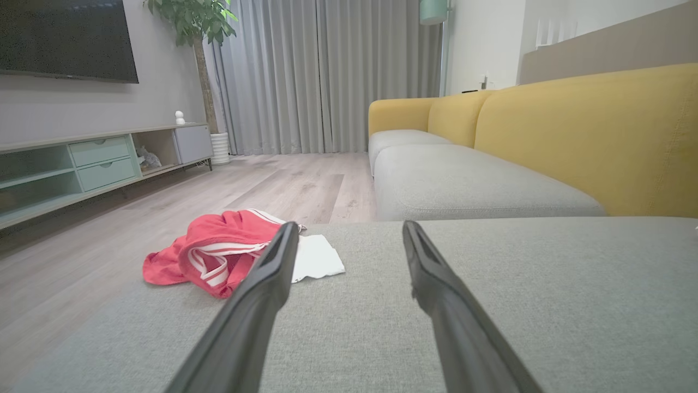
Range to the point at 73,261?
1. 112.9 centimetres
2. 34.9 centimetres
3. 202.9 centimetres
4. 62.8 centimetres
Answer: 1
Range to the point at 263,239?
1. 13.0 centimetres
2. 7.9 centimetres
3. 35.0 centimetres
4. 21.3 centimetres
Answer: 3
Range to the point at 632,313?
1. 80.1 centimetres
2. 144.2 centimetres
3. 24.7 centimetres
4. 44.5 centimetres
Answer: 3
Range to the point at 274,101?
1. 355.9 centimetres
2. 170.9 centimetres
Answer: 1
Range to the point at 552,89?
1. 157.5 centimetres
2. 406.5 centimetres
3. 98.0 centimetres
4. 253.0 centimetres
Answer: 3
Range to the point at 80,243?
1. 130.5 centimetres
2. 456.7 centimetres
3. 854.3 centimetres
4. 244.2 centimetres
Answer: 1
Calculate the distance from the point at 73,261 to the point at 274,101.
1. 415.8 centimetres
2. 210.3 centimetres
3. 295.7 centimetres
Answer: 3
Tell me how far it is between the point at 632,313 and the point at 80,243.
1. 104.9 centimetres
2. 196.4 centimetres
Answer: 2
